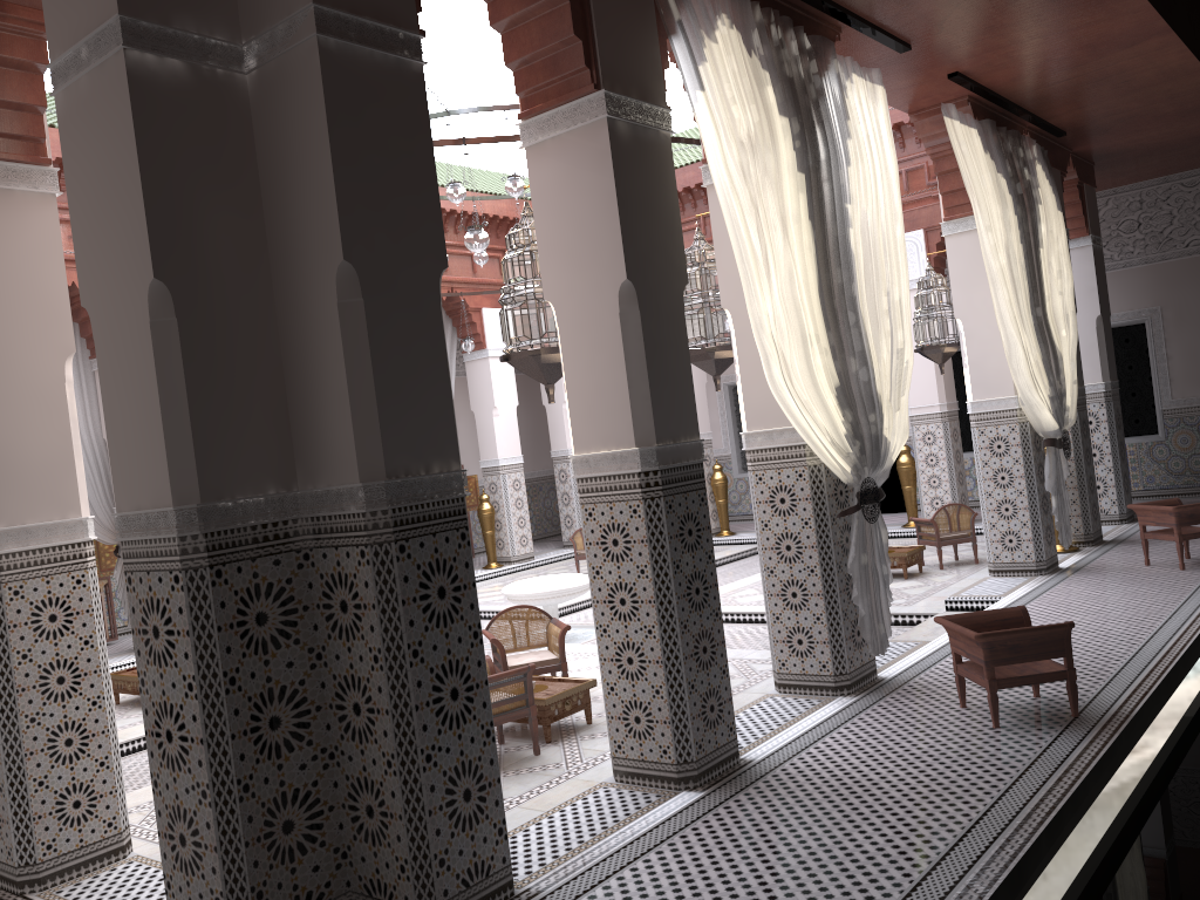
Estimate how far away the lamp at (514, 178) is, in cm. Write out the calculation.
Endpoints: (510, 135), (518, 201)
Actual size ≈ 25.8 cm
Apparent size = √((518 − 510)² + (201 − 135)²) = 66 px
Focal length ≈ 1040 px
Depth = focal length × actual size ÷ apparent size = 1040 × 25.8 ÷ 66 = 406.5 cm
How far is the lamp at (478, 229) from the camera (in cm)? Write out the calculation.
Endpoints: (473, 201), (480, 268)
Actual size ≈ 34.8 cm
Apparent size = √((480 − 473)² + (268 − 201)²) = 67 px
Depth = focal length × actual size ÷ apparent size = 1040 × 34.8 ÷ 67 = 540.2 cm
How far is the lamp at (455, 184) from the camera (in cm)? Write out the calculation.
Endpoints: (453, 138), (457, 208)
Actual size ≈ 27.4 cm
Apparent size = √((457 − 453)² + (208 − 138)²) = 70 px
Depth = focal length × actual size ÷ apparent size = 1040 × 27.4 ÷ 70 = 407.1 cm
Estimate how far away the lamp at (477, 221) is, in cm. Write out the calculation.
Endpoints: (469, 138), (475, 263)
Actual size ≈ 38.7 cm
Apparent size = √((475 − 469)² + (263 − 138)²) = 125 px
Depth = focal length × actual size ÷ apparent size = 1040 × 38.7 ÷ 125 = 322.0 cm
